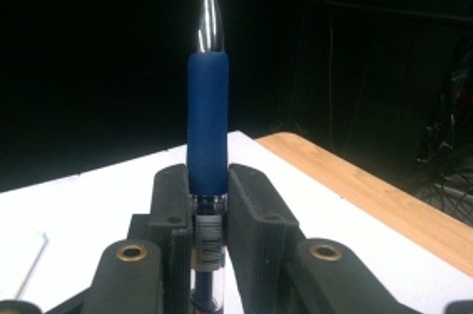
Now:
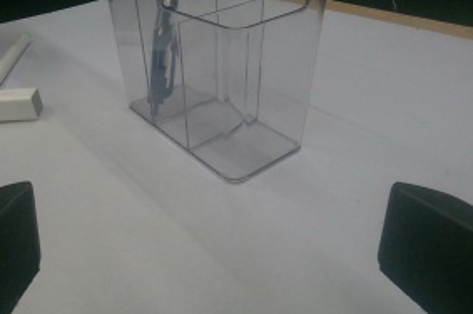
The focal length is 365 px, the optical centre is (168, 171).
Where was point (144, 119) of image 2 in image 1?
out of view
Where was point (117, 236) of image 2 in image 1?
out of view
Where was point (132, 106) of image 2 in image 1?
out of view
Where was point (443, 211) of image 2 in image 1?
on the gripper
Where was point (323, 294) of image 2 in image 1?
out of view
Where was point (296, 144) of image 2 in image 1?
out of view
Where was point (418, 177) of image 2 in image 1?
out of view
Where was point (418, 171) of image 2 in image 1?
out of view
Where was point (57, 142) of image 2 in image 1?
out of view
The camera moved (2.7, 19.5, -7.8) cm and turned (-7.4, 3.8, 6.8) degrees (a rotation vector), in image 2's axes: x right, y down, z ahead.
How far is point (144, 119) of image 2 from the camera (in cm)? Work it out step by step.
Match in image 1: out of view, so can't triangulate
Depth: about 26.5 cm
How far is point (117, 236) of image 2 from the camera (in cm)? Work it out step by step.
Match in image 1: out of view, so can't triangulate
Depth: about 18.1 cm
